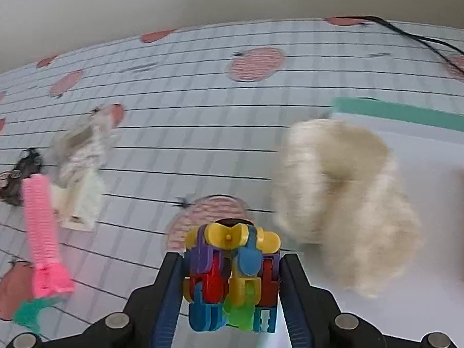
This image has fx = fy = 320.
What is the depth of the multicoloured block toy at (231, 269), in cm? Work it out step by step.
Actual span ≈ 3.9 cm
Edge pixels: (230, 325), (232, 219)
Apparent span = √((232 - 230)² + (325 - 219)²) = 106 px
Depth = focal length · actual span / apparent span = 320 · 3.9 / 106 = 11.8 cm
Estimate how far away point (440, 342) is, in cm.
6.1
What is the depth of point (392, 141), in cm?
23.7
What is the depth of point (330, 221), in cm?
16.4
